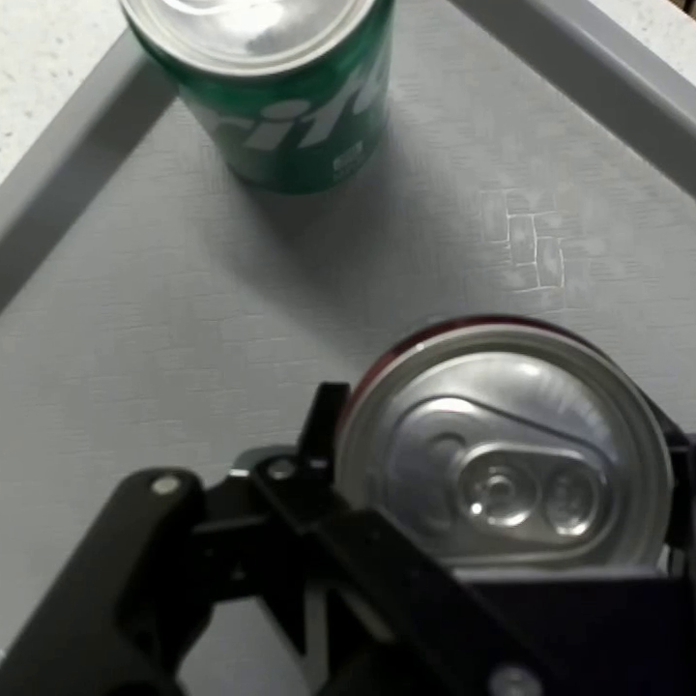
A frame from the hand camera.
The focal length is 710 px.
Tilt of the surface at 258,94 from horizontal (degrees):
86 deg
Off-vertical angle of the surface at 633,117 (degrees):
44 deg
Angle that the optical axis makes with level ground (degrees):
89 deg
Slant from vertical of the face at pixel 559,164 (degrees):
90 deg
